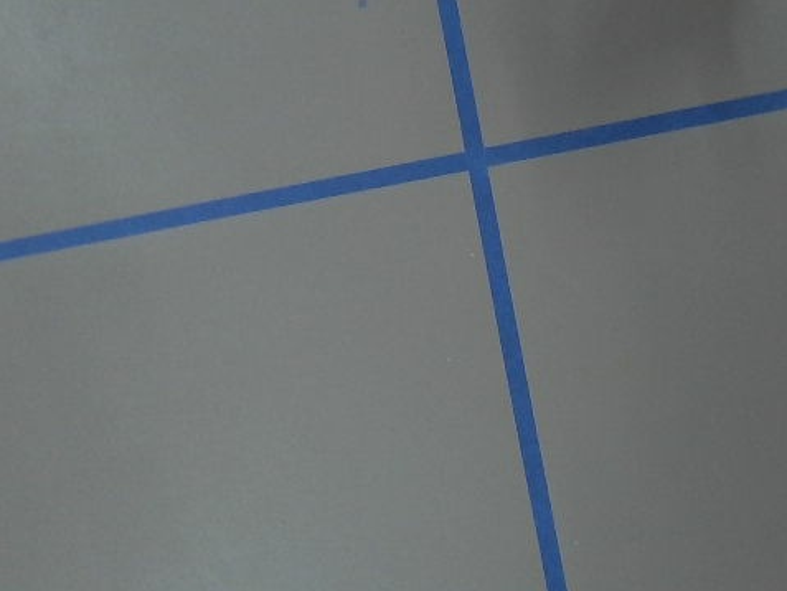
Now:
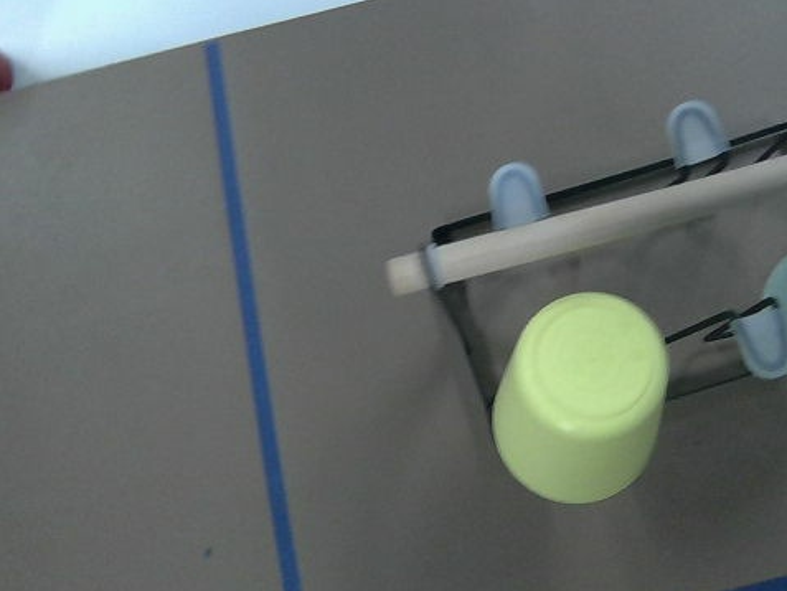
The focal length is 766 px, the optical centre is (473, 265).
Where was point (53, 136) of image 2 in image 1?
out of view
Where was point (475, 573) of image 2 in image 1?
[655, 32]
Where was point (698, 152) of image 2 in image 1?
out of view
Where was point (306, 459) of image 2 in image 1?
out of view
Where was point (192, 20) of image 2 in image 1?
out of view
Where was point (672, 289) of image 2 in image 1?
out of view
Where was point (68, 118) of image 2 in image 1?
out of view
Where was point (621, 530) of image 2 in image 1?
out of view
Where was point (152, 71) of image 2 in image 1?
out of view
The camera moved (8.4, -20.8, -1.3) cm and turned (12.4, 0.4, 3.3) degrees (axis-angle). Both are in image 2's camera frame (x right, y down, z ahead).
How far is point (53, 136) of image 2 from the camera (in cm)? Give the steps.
Same point in image 1: out of view, so can't triangulate
Depth by eye ≈ 49.7 cm
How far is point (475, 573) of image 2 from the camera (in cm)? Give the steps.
Same point in image 1: (655, 32)
Lens distortion: small
Without the rotation = (655, 32) rotated by (-12.4, -0.4, -3.3) degrees = (633, 195)
Shift in y = 195 − 573 = -378 px
Pixels from centre = 195 − 265 = -70 px
Depth = (focal length × move down − pixels from centre × move ahead) / shift = (766 × (-20.8) − (-70) × (-1.3)) / (-378) = (-15932.8 − 91) / (-378) = -16023.8 / (-378) = 42.4 cm
